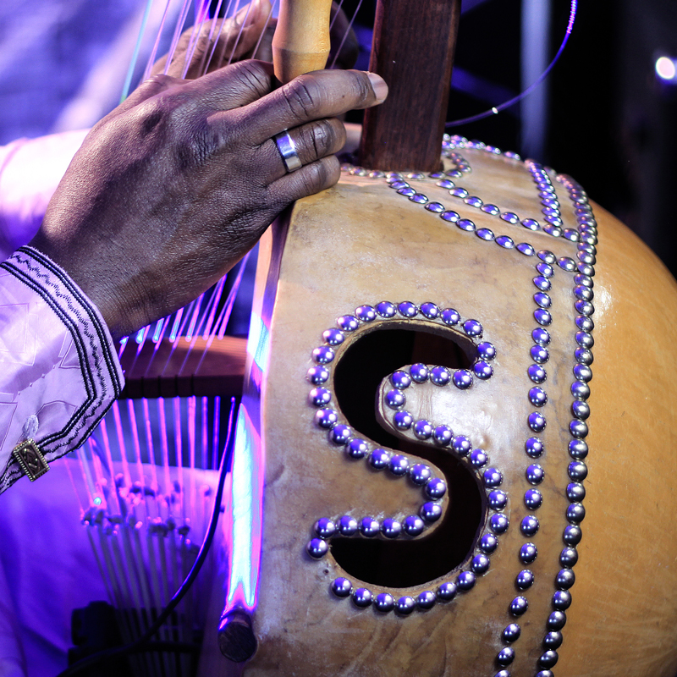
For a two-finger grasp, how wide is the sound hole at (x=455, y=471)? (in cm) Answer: 6.9 cm
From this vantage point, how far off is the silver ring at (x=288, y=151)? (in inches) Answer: 18.0 in
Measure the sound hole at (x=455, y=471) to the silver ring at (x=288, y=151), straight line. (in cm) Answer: 20.9 cm
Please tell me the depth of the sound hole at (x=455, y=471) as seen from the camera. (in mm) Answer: 542 mm
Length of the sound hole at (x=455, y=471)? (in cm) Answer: 15.0 cm
